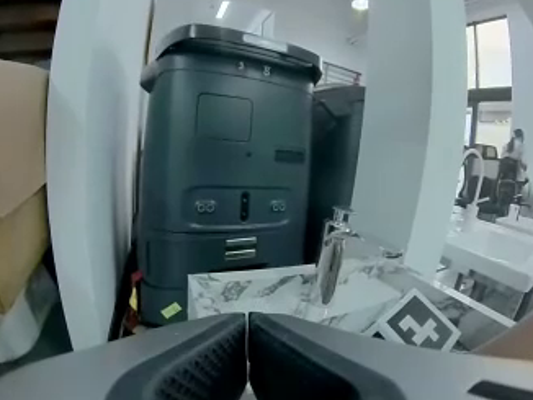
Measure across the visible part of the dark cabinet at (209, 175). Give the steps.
Physical size ~ 55.3 cm
Edges: (139, 173), (309, 179)
Apparent size = sqrt((309 - 139)**2 + (179 - 173)**2) = 170 px
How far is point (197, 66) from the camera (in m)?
0.632
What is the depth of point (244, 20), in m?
4.460
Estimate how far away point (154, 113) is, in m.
0.676
